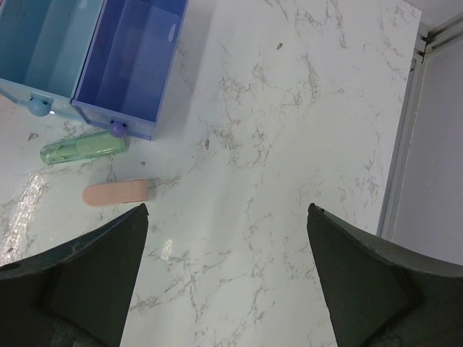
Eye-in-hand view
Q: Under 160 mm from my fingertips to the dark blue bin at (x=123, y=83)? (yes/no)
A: no
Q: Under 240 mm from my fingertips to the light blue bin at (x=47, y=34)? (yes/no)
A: no
